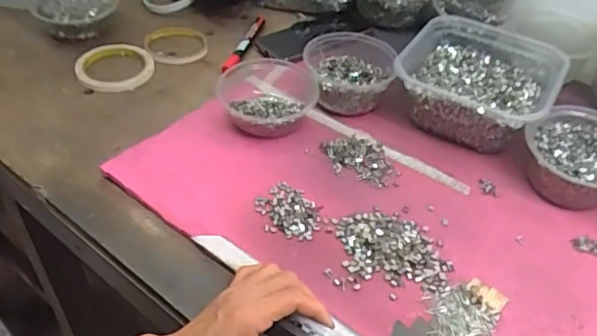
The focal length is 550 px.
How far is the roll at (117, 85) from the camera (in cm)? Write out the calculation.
Edges: (74, 68), (155, 68)
Physical span ≈ 10.6 cm
Span in pixels = 155 - 74 = 81 px
Depth = focal length * physical span / span in pixels = 550 * 10.6 / 81 = 72.0 cm
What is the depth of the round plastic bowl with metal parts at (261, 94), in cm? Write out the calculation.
Edges: (216, 93), (319, 93)
Physical span ≈ 12.3 cm
Span in pixels = 319 - 216 = 103 px
Depth = focal length * physical span / span in pixels = 550 * 12.3 / 103 = 65.7 cm
